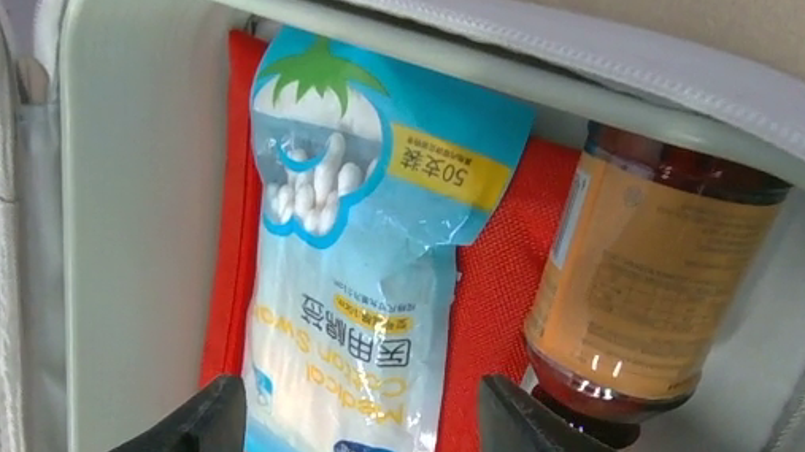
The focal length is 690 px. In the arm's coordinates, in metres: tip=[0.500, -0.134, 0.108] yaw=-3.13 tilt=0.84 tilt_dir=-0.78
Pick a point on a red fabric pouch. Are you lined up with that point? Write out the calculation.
Red fabric pouch: at (502, 260)
Going straight down, the gripper lands at: (496, 313)
Error right in the picture ~ 0.001 m
Error up in the picture ~ 0.016 m
Picture right, in the arm's axes = (cos(yaw), sin(yaw)) = (cos(-3.13), sin(-3.13)) = (-1.000, -0.012)
Picture up, in the arm's axes = (-sin(yaw), cos(yaw)) = (0.012, -1.000)
Move = error right * picture right + error up * picture up = 0.001 * (-1.000, -0.012) + 0.016 * (0.012, -1.000) = (-0.001, -0.016) m
Target = tip + move = (0.500, -0.134) + (-0.001, -0.016) = (0.499, -0.150) m
Length of the move = sqrt((-0.001)**2 + (-0.016)**2) = 0.016 m
Lined up (within 0.02 m)? 0.016 < 0.02, so yes
